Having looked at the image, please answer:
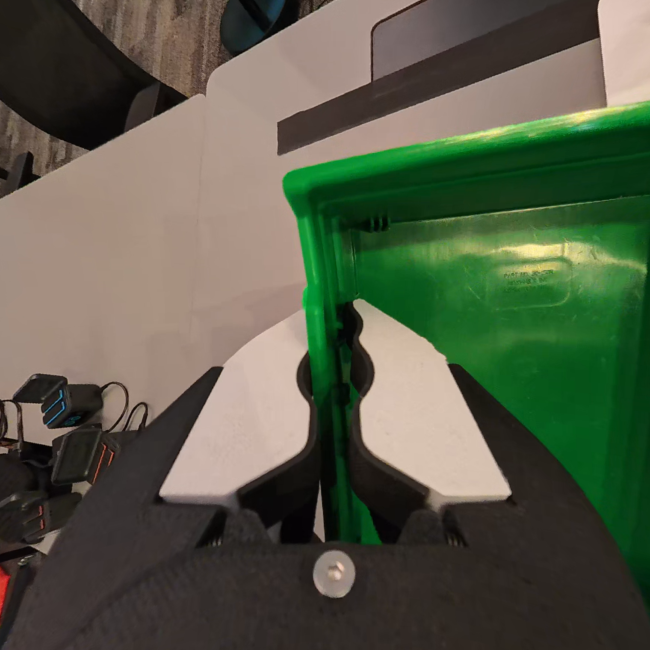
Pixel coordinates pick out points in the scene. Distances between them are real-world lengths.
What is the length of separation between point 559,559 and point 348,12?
1.814 ft

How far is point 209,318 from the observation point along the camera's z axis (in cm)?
47.0

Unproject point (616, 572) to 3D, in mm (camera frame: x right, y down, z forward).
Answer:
(45, 38, 50)

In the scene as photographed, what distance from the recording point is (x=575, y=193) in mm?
140

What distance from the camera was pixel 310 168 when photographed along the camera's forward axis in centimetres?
9.8

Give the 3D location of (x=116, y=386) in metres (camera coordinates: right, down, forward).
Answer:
(-0.334, 0.101, 0.565)

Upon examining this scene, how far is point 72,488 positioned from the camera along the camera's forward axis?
0.594m

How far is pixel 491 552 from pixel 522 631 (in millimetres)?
11

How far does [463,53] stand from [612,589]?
1.422 ft

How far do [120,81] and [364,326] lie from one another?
1.037 meters

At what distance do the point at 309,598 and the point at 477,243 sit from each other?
158mm

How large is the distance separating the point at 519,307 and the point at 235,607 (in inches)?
6.54

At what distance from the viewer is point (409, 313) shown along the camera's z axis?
0.576ft

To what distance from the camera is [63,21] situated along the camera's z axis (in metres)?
0.747

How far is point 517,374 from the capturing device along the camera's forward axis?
0.559 feet

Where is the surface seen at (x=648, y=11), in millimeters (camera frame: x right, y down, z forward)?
(252, -242, 265)

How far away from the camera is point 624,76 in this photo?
10.53 inches

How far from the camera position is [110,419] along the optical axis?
1.842 feet
